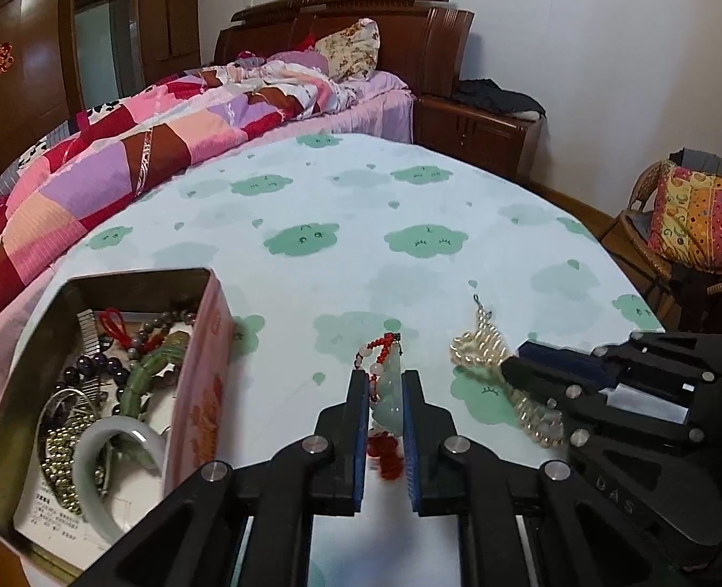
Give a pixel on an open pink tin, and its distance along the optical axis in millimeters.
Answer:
(200, 398), 145 millimeters

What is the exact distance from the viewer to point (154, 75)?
2092 millimetres

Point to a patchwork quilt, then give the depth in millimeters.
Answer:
[137, 151], 645 millimeters

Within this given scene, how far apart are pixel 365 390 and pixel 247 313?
0.473ft

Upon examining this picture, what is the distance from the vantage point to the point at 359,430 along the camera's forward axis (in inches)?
3.37

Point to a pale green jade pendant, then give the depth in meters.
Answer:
[389,399], 0.117 meters

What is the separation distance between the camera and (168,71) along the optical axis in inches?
86.58

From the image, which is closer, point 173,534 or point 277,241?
point 173,534

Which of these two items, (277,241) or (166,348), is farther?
(277,241)

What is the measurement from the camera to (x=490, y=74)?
1298mm

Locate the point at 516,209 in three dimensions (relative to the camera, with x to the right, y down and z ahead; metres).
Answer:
(0.161, -0.088, 0.308)

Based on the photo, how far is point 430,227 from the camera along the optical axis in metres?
0.288

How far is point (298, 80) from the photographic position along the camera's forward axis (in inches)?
41.89

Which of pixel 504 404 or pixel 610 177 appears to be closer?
pixel 504 404

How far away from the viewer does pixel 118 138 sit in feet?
2.214

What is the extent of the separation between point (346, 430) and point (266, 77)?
1.445 metres

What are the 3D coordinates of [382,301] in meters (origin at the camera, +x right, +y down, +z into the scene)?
(0.015, 0.005, 0.230)

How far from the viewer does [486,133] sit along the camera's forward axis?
3.880 ft

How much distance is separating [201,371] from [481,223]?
10.41 inches

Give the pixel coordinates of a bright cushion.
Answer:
(693,209)

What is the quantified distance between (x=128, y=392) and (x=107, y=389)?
0.139ft

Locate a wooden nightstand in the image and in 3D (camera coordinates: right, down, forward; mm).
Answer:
[485, 129], at (506, -683, 1179)
